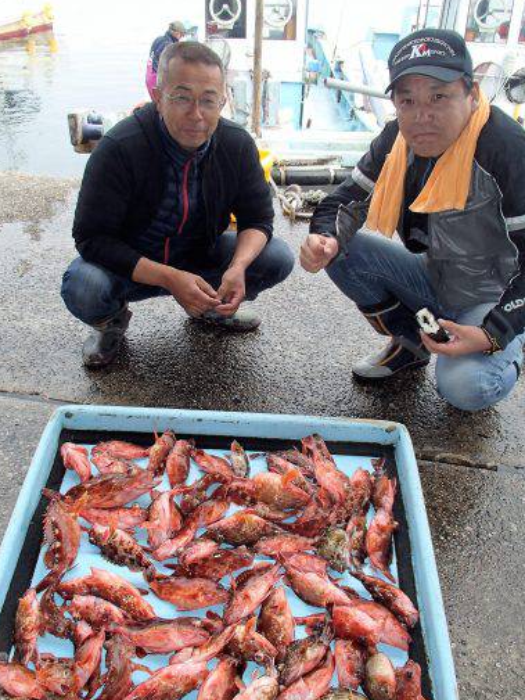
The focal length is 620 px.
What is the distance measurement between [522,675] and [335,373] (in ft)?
5.64

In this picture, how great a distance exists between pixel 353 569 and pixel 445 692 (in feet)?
1.67

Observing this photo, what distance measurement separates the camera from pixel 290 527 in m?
2.32

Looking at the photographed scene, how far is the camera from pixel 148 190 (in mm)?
2994

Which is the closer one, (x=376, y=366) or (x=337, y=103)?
(x=376, y=366)

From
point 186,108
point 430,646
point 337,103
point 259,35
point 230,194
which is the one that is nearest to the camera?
point 430,646

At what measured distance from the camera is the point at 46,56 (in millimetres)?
29598

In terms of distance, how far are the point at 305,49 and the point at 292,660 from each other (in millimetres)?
14317

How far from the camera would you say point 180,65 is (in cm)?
261

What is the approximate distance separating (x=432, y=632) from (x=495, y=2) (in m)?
12.8

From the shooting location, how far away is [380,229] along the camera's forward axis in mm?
2906

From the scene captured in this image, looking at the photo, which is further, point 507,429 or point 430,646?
point 507,429

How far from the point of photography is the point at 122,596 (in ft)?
6.59

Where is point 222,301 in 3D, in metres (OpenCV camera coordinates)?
(-0.20, -0.24, 3.11)

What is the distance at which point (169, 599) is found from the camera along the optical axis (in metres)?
2.03

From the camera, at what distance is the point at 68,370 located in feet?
10.9

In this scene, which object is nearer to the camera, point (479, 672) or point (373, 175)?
point (479, 672)

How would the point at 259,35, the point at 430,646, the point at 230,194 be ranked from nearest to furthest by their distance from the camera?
the point at 430,646 < the point at 230,194 < the point at 259,35

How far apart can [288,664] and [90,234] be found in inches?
82.8

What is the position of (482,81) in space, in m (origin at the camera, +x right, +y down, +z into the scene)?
(3.10, -3.78, 8.72)

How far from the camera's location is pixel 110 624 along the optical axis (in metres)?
1.93

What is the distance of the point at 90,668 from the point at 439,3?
49.9ft

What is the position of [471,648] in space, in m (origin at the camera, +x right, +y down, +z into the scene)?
(0.69, 0.98, 2.07)
